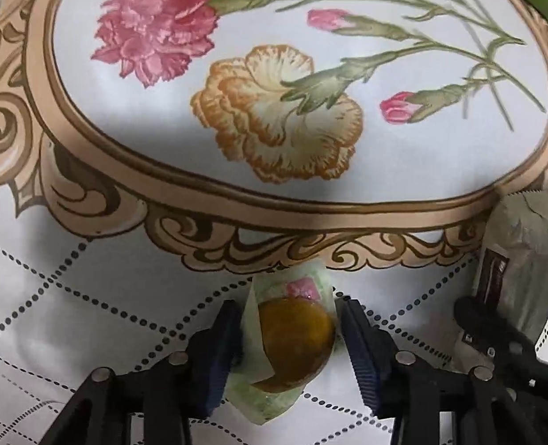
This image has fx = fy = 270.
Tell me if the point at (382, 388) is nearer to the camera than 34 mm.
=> no
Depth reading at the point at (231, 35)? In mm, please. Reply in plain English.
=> Somewhere near 77 mm.
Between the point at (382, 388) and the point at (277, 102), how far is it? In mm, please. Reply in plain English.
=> It comes to 98 mm.
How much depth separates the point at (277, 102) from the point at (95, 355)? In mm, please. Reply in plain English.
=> Roughly 22 mm farther from the camera.
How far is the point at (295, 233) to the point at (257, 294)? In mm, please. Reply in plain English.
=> Close to 28 mm.
